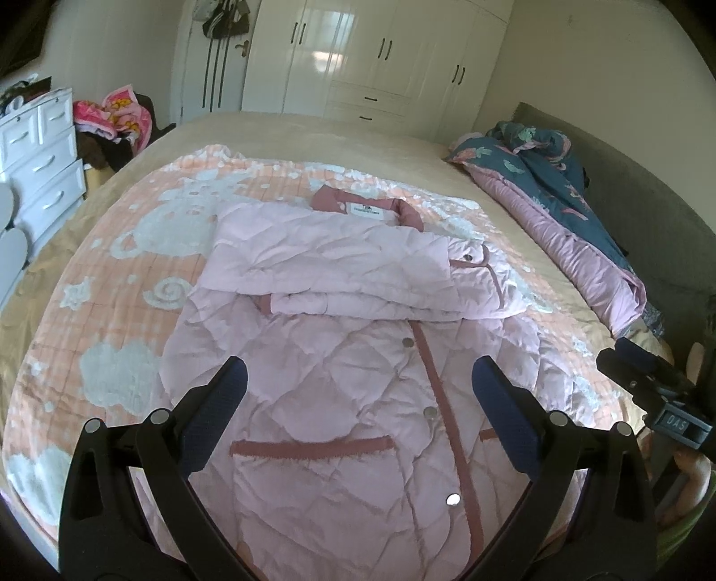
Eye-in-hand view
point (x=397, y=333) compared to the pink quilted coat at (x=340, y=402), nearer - the pink quilted coat at (x=340, y=402)
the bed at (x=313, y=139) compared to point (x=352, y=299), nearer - point (x=352, y=299)
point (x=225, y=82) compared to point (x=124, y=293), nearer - point (x=124, y=293)
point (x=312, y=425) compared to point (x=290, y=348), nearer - point (x=312, y=425)
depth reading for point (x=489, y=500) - 19.0 cm
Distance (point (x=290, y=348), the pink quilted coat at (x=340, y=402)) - 8.1 cm
